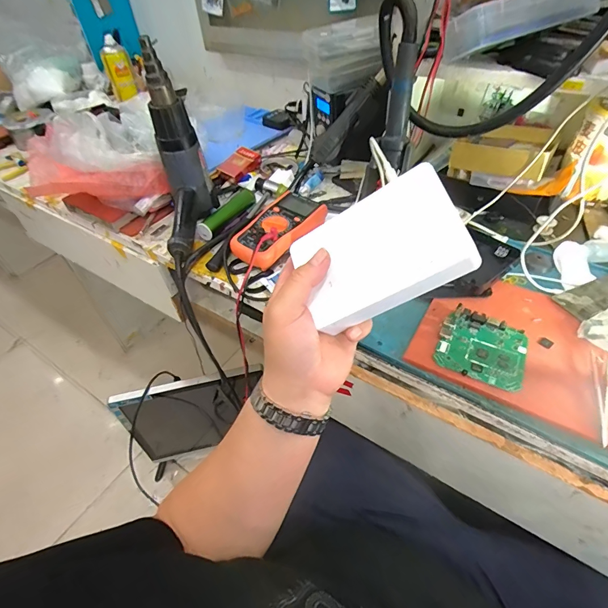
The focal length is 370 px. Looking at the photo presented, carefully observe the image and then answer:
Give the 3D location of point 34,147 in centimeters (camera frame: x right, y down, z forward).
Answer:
(-62.7, -36.5, 86.9)

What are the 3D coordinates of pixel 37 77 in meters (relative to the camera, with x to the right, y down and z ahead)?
(-0.837, -0.709, 1.171)

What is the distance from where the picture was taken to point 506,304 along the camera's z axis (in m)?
0.52

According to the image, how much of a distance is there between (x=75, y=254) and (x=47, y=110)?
53.6 cm

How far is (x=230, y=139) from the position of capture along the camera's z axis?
965 mm

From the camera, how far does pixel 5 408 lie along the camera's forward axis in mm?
1509

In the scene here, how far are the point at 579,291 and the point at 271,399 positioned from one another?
19.04 inches

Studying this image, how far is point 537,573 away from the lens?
475 millimetres

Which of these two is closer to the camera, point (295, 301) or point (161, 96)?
point (295, 301)

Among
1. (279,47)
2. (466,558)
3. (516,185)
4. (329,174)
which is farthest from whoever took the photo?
(279,47)

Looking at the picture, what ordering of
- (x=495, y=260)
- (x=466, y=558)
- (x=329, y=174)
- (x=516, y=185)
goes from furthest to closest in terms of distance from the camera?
(x=329, y=174) > (x=516, y=185) > (x=495, y=260) > (x=466, y=558)

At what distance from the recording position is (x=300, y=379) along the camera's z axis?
0.31 m

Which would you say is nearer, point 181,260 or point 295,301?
point 295,301

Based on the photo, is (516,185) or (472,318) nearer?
(472,318)

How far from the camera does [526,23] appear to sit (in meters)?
0.51

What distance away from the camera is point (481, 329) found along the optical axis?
490mm

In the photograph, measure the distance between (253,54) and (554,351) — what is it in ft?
3.82

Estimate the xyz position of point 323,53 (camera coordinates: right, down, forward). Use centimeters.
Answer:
(3.8, -48.8, 72.6)

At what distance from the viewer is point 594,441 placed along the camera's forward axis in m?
0.38

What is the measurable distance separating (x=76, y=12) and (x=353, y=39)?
0.89 m

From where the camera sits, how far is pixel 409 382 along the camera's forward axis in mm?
480

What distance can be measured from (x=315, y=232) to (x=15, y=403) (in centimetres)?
171.6

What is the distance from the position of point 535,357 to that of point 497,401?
83 millimetres
